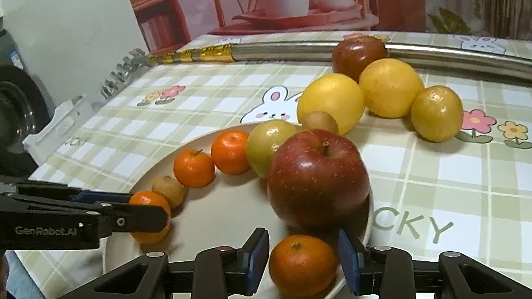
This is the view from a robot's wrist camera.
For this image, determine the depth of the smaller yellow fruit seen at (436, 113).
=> 24 centimeters
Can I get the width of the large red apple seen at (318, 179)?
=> 6 centimeters
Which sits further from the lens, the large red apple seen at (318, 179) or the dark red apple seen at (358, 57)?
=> The dark red apple
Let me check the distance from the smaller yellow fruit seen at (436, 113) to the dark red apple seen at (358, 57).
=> 11 centimeters
